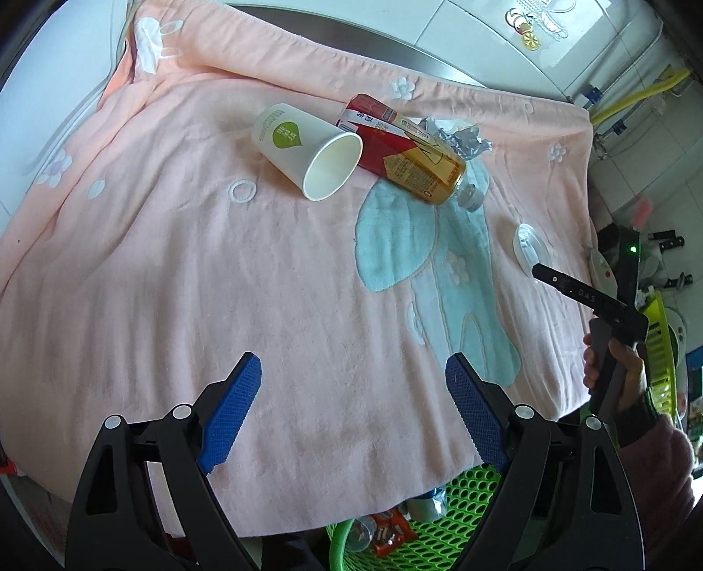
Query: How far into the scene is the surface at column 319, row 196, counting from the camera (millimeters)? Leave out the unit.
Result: 236
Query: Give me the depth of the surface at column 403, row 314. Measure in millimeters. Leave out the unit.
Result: 223
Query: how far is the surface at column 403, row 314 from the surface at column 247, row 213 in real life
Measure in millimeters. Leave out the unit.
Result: 153
